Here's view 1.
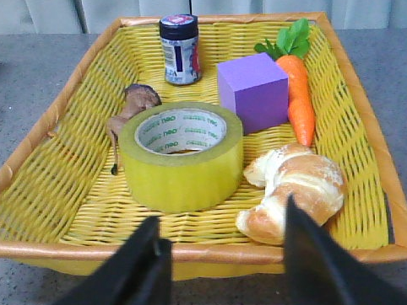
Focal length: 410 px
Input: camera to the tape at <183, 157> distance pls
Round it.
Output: 13 inches.
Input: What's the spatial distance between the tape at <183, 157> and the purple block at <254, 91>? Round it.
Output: 5 inches.
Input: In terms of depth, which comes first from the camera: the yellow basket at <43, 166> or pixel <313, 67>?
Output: The yellow basket at <43, 166>.
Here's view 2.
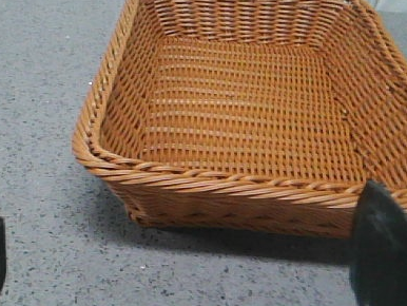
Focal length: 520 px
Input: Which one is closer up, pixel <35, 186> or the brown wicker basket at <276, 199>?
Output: The brown wicker basket at <276, 199>.
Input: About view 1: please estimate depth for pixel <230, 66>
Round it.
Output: 18 inches.
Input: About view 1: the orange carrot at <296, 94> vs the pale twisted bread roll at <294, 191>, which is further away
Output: The orange carrot.
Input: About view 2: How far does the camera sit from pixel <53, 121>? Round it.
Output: 16 inches.
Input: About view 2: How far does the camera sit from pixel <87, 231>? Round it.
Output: 13 inches.
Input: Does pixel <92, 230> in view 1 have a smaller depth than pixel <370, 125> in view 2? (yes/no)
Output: Yes.
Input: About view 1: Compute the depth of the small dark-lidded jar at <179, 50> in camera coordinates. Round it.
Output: 20 inches.
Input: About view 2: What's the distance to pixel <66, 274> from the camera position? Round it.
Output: 12 inches.
